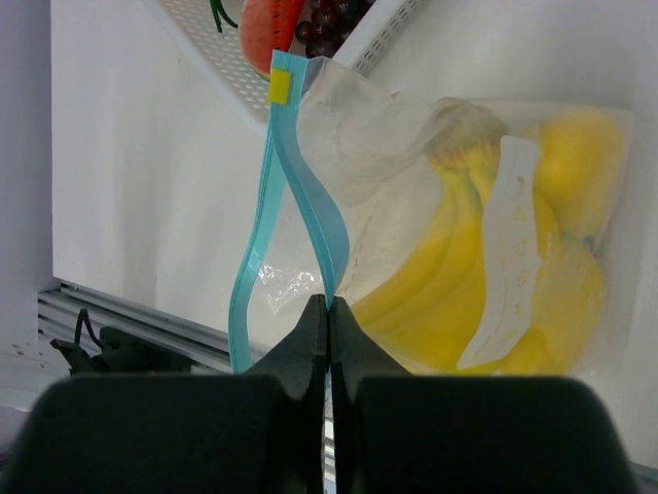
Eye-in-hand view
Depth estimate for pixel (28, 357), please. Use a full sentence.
Pixel (28, 357) is at a depth of 72.3 cm.
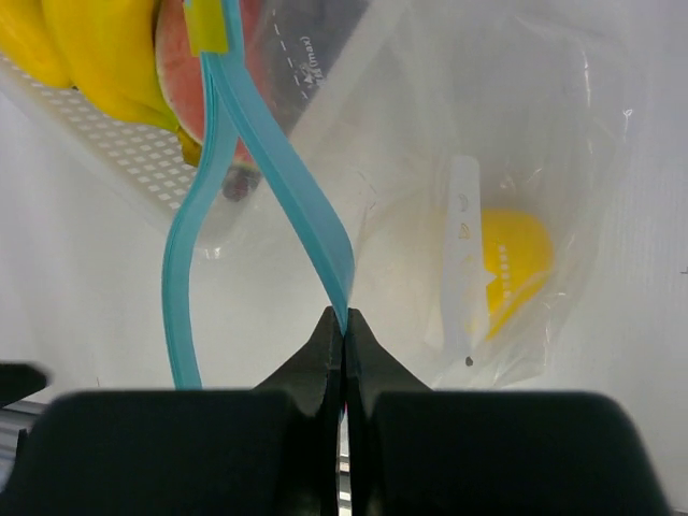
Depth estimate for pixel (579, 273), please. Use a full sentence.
Pixel (579, 273) is at a depth of 30.1 cm.
